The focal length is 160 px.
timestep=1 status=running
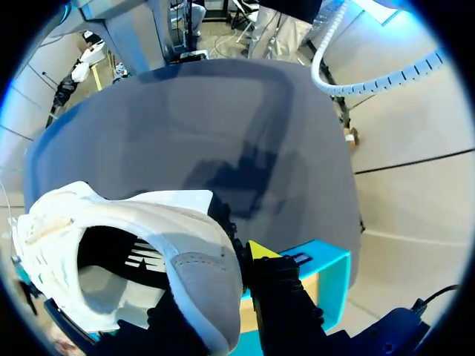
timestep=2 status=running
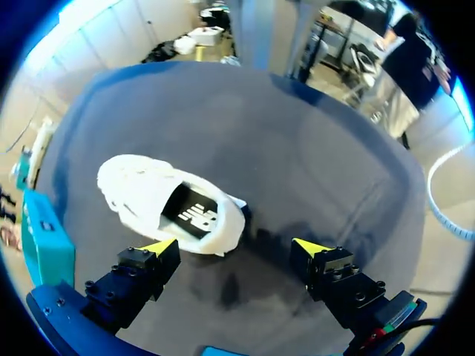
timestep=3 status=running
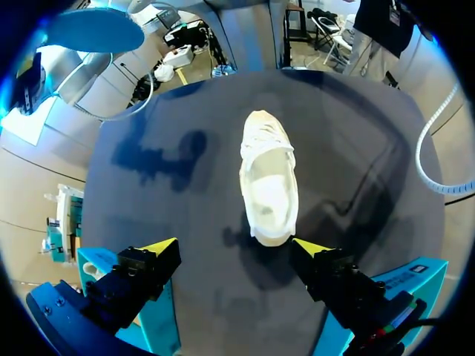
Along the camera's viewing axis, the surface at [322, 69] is 125 centimetres out.
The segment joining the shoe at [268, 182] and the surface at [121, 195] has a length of 49 centimetres.
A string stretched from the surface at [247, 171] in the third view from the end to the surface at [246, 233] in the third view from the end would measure 16 centimetres.
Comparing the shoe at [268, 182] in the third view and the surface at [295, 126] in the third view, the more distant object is the surface at [295, 126] in the third view.
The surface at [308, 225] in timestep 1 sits 41 centimetres from the camera.
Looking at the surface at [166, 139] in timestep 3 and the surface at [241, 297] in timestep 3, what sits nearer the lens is the surface at [241, 297] in timestep 3.
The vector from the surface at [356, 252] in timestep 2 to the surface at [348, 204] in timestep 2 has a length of 10 centimetres.
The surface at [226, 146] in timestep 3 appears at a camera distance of 39 centimetres.
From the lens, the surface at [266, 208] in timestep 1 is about 39 centimetres away.
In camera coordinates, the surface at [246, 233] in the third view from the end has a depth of 38 centimetres.
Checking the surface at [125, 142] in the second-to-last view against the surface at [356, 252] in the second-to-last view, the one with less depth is the surface at [356, 252] in the second-to-last view.
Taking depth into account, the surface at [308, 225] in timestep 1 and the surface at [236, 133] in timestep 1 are 33 centimetres apart.
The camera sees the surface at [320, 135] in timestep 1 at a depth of 45 centimetres.
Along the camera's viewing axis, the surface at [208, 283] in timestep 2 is 22 centimetres out.
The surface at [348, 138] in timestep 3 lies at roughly 32 centimetres from the camera.
